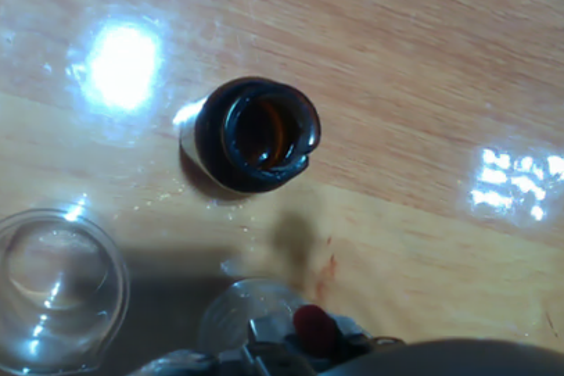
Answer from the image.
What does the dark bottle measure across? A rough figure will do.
roughly 6 centimeters
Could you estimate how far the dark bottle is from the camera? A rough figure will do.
roughly 27 centimeters
